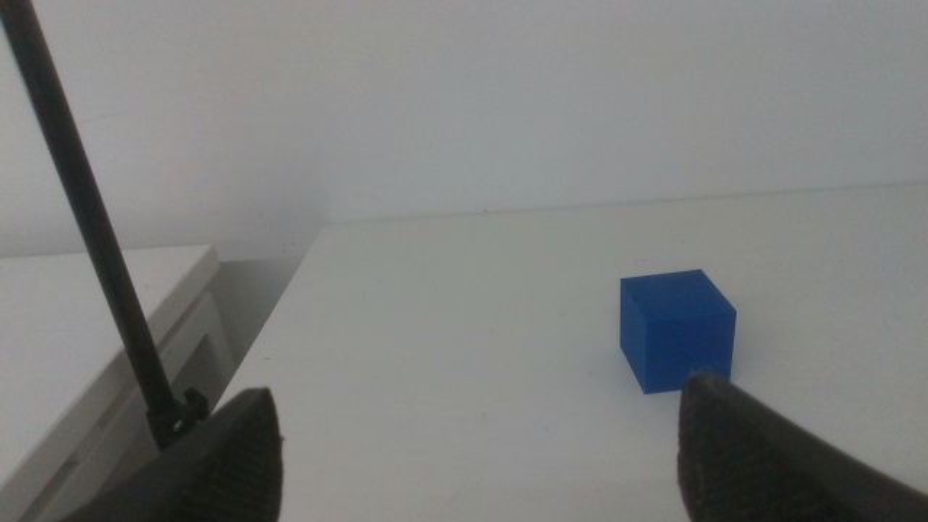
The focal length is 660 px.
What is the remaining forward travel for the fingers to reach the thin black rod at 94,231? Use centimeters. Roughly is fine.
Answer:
31 cm
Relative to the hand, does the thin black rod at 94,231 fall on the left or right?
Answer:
left
